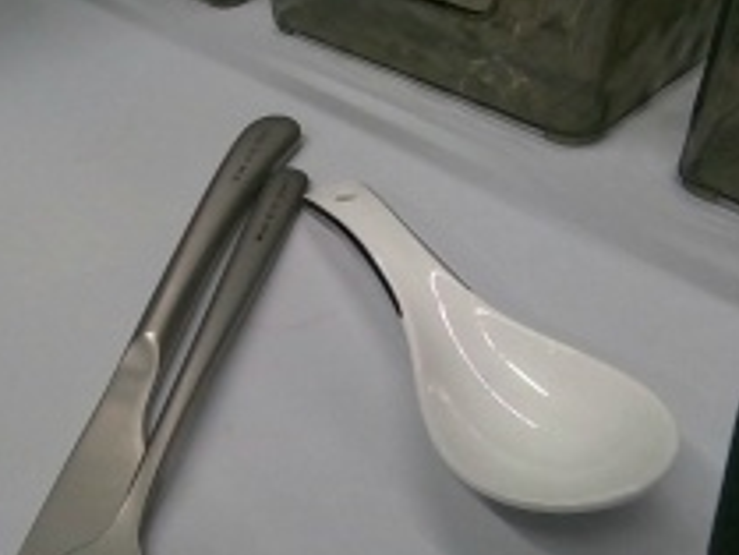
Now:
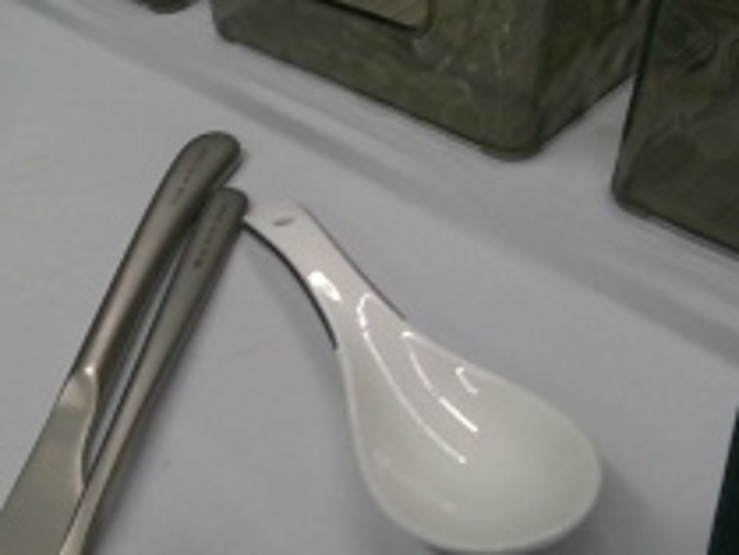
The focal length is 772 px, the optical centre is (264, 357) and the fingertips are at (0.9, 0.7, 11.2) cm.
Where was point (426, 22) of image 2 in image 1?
[492, 9]
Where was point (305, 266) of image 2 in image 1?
[370, 240]
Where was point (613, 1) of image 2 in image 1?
out of view
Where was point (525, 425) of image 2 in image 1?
[598, 392]
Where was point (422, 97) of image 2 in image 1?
[484, 83]
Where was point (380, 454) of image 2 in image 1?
[448, 418]
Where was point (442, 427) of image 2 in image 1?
[513, 394]
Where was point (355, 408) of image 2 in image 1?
[421, 376]
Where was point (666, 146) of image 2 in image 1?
[738, 127]
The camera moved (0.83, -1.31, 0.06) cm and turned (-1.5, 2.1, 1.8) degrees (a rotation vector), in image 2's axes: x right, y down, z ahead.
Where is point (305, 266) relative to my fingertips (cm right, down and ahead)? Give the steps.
In image 1: (370, 240)
Lens distortion: small
Corrected for the turn = (370, 240) rotated by (1.5, -2.1, -1.8) degrees = (338, 217)
Disparity in y = 217 − 266 = -49 px
Pixels from centre = 217 − 357 = -140 px
Depth = (focal length × move down − pixels from centre × move ahead) / disparity = (772 × (-1.31) − (-140) × 0.06) / (-49) = (-1011.32 − (-8.4)) / (-49) = -1002.92 / (-49) = 20.5 cm
Right of the camera = (x − centre x) × depth / focal length = (305 − 264) × 20.5 / 772 = 1.1 cm
Down from the camera = (y − centre y) × depth / focal length = (266 − 357) × 20.5 / 772 = -2.4 cm
Offset = (right, down, depth) − fingertips = (1.1, -2.4, 20.5) − (0.9, 0.7, 11.2) = (0.2, -3.1, 9.3) cm
Between the fingers? no
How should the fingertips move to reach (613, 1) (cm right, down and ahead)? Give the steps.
In image 1: out of view, so can't triangulate
Depth ≈ 21.3 cm
Right of the camera = (x − centre x) × depth / focal length = (613 − 264) × 21.3 / 772 = 9.6 cm
Down from the camera = (y − centre y) × depth / focal length = (1 − 357) × 21.3 / 772 = -9.8 cm
Offset = (right, down, depth) − fingertips = (9.6, -9.8, 21.3) − (0.9, 0.7, 11.2) = (8.7, -10.5, 10.1) cm
Between the fingers? no
